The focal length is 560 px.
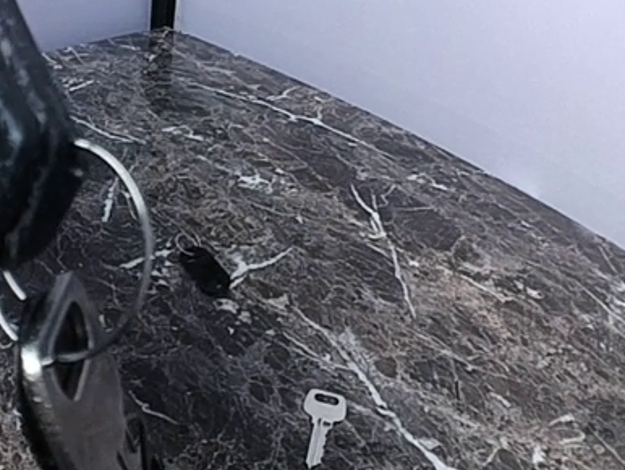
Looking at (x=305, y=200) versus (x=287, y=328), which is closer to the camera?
(x=287, y=328)

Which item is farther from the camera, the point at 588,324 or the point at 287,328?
the point at 588,324

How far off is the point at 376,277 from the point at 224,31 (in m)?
0.55

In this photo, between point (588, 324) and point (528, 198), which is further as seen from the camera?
point (528, 198)

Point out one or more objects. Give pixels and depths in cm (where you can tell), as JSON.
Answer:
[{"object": "thin metal keyring", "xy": [120, 230]}, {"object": "loose silver key", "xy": [319, 418], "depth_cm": 30.0}, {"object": "small black fob", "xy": [204, 271], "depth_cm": 37.7}]

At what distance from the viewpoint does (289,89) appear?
2.225ft

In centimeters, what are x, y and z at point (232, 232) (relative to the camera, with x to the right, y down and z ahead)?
(-6.2, -0.2, 42.3)

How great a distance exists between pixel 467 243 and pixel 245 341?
0.23 meters

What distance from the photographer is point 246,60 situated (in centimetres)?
73.9

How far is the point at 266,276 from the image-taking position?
390 mm

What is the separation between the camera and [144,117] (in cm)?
54.8

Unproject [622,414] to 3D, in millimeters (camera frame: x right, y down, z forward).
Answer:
(229, 127, 349)

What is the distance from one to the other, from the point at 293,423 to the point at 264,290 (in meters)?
0.11

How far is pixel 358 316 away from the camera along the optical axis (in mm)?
378

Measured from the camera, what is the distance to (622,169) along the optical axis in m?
0.54

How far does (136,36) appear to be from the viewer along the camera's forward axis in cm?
75.5

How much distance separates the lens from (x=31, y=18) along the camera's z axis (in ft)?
2.19

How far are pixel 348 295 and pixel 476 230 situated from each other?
0.566 feet
